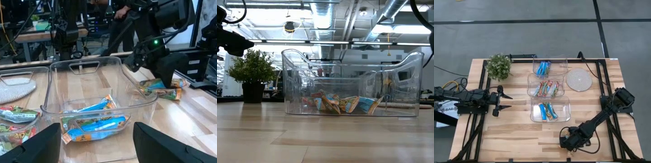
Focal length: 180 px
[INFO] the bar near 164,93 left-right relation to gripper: Right
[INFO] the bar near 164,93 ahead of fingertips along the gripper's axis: 345 millimetres
